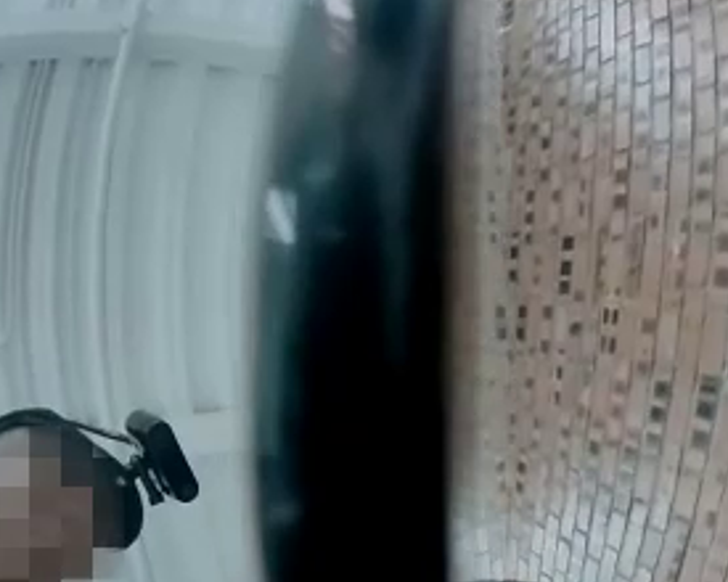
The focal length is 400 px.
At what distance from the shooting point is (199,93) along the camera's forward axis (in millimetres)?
1653

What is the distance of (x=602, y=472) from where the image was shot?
862 mm

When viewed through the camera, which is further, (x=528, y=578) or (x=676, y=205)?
(x=528, y=578)

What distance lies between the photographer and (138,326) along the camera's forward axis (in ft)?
5.072

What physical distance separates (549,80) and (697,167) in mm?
656

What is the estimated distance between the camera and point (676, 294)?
0.737 meters

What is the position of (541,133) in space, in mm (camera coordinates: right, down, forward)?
(540, -539, 1227)

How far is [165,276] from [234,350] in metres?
0.385

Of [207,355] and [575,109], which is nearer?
[575,109]

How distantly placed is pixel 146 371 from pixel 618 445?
1.656 meters

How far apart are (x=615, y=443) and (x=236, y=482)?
4.882 feet

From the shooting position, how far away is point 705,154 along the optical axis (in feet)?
2.282

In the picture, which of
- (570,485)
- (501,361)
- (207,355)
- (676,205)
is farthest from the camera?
(207,355)

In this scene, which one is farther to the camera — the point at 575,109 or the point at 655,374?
the point at 575,109

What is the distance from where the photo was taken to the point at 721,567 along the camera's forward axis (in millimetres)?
495

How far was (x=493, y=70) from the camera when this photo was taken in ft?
4.947

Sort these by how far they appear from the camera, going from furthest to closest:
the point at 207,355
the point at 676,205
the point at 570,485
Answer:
the point at 207,355, the point at 570,485, the point at 676,205

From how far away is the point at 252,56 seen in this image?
5.411 feet

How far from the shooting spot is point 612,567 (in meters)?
0.769

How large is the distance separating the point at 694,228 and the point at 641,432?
1.688 ft

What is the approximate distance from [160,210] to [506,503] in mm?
1700

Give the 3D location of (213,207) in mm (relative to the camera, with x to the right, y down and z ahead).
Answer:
(-592, -332, 1655)

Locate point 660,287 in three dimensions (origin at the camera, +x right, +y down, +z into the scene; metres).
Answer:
(0.678, -0.042, 0.778)
